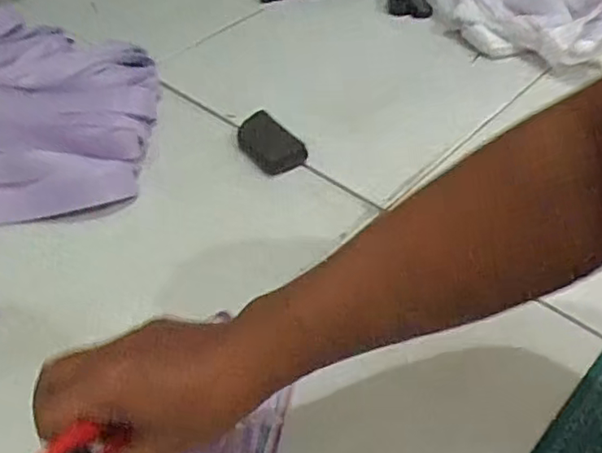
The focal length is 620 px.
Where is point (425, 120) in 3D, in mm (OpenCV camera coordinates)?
(167, -141, 825)

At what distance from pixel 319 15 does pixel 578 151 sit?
0.57 m

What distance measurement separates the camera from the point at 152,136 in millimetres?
656

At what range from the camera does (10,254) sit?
0.56 m

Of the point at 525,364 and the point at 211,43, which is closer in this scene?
the point at 525,364

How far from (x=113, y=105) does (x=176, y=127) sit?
0.07m

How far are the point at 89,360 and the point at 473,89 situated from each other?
611mm

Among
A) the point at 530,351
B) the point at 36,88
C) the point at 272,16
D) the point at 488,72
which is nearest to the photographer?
the point at 530,351

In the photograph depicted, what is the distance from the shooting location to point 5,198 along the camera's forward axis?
59.9cm

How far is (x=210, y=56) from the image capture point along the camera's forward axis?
87.5 centimetres

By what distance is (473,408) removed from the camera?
512 millimetres

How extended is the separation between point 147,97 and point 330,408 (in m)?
0.40

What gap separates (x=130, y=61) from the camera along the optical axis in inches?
29.62

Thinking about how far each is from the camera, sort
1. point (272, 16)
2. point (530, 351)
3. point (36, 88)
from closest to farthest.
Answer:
point (530, 351)
point (36, 88)
point (272, 16)

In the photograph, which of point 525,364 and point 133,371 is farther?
point 525,364

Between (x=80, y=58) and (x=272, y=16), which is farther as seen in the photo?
(x=272, y=16)

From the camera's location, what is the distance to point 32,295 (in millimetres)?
535

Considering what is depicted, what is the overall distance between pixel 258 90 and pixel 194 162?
10.57 inches

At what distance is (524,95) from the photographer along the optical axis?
75.2cm

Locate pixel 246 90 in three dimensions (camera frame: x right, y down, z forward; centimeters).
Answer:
(-7.8, -19.2, 87.4)

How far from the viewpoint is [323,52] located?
84.6 centimetres

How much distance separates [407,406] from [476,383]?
59mm

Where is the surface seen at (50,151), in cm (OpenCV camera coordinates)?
(-25.2, -7.6, 62.0)
